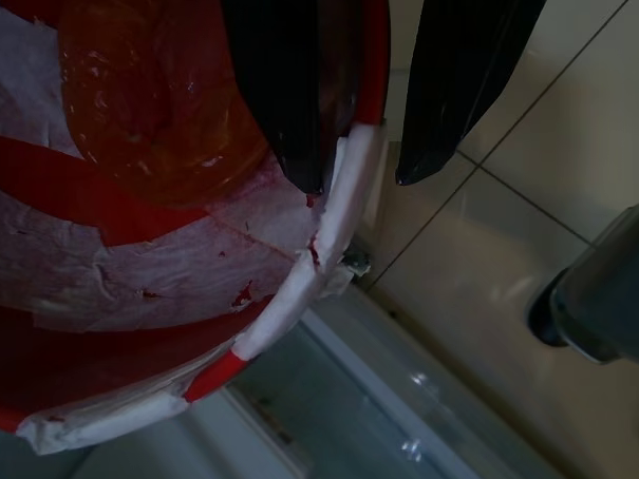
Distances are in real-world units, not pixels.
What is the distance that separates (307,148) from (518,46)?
0.037 metres

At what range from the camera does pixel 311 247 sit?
0.079 metres

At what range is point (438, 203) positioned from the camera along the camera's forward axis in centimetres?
65.1

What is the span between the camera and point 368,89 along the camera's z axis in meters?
0.075

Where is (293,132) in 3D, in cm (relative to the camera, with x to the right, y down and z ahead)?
(-0.5, -1.8, 7.3)

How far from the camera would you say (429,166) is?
0.083 metres

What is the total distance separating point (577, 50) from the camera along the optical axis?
56.0 cm

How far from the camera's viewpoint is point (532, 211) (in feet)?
1.967

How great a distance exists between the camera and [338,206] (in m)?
0.077

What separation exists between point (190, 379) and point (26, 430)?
0.139 ft

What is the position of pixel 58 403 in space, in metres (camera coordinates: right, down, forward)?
(-0.065, 0.041, 0.108)

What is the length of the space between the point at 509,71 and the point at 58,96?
15.8 centimetres

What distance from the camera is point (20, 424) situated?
9.9 centimetres
